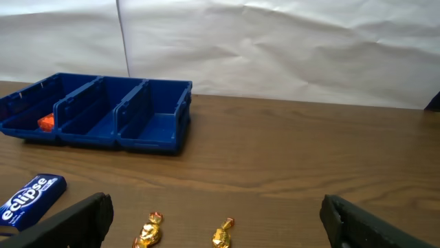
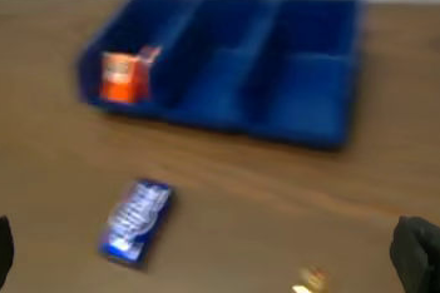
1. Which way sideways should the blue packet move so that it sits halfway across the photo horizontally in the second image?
right
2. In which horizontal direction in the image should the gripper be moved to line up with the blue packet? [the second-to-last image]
left
